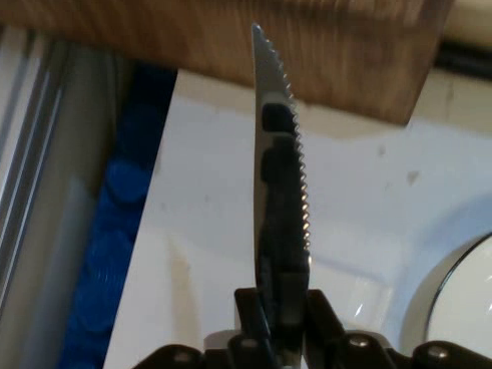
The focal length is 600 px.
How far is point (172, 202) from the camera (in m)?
0.449
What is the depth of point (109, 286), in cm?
66.9
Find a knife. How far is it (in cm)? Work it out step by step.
Location: (282, 226)
Opposite edges: (253, 208), (306, 206)
Size in pixels = sqrt((306 - 253)^2 + (208 - 206)^2) = 53 px
True size: about 1.4 cm
Distance from the camera = focal length * true size / size in pixels = 600 * 1.4 / 53 = 15.8 cm
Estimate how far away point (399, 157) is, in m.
0.415
